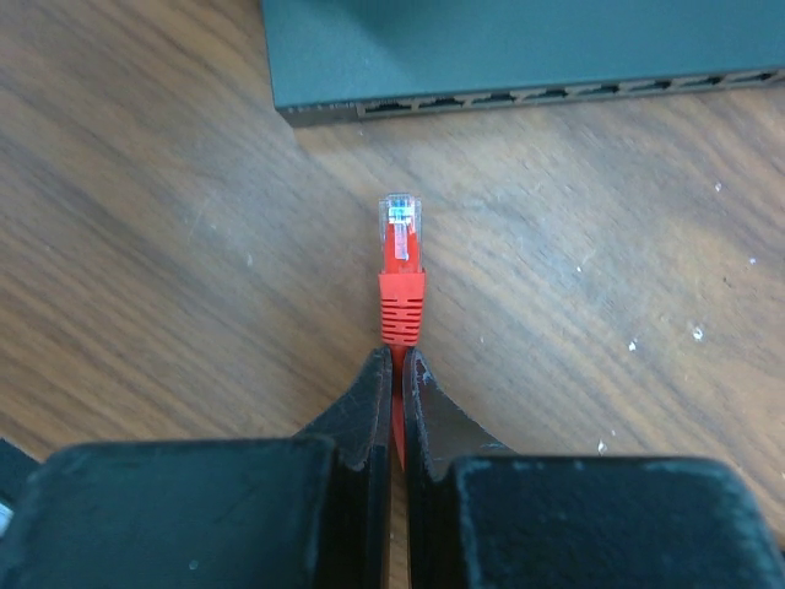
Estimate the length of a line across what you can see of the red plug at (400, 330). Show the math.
Real size ≈ 1.0 cm
Edges: (382, 330), (418, 330)
Apparent size = 418 - 382 = 36 px
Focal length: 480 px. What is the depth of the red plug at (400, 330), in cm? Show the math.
Depth = focal length · real size / apparent size = 480 · 1.0 / 36 = 13.3 cm
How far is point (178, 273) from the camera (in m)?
0.148
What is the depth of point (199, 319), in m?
0.151
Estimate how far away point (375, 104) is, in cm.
12.2
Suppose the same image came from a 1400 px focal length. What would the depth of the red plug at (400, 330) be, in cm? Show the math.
Depth = focal length · real size / apparent size = 1400 · 1.0 / 36 = 38.9 cm
